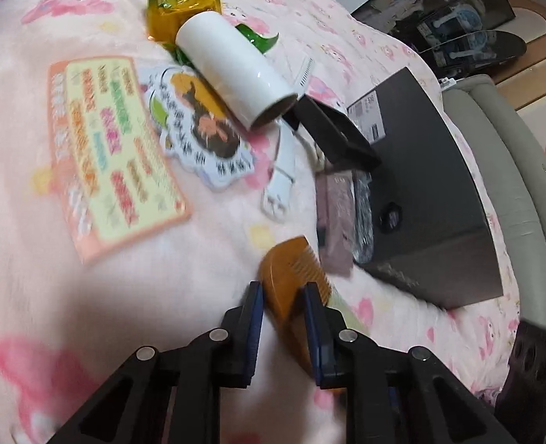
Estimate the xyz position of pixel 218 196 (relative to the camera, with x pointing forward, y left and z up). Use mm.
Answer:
(123, 28, 13)

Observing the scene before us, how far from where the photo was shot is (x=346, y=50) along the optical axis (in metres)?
0.412

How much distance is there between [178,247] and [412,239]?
0.509 ft

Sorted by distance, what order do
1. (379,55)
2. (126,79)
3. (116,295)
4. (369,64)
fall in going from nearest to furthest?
1. (116,295)
2. (126,79)
3. (369,64)
4. (379,55)

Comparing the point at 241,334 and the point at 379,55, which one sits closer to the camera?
the point at 241,334

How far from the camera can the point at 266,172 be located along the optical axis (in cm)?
15.1

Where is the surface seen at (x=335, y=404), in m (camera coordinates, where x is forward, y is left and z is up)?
(0.121, -0.040, -0.119)

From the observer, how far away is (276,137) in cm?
17.0

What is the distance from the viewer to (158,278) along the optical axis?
0.089 m

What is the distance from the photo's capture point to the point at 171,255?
96 millimetres

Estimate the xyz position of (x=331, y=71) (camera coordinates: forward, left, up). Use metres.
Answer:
(0.285, -0.079, 0.212)

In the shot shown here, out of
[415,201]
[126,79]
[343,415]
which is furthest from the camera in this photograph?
[415,201]

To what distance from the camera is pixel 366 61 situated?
52.8 cm

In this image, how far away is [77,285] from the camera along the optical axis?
67mm

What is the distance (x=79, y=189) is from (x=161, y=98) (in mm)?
72

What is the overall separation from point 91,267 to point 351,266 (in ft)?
0.546

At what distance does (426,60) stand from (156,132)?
7.545 feet

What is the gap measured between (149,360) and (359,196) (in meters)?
0.194

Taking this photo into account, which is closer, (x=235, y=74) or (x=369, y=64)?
(x=235, y=74)

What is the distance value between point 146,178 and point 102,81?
0.066m

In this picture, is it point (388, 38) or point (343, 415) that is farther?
point (388, 38)

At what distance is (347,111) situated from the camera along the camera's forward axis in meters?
0.278

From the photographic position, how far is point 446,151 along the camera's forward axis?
0.151m
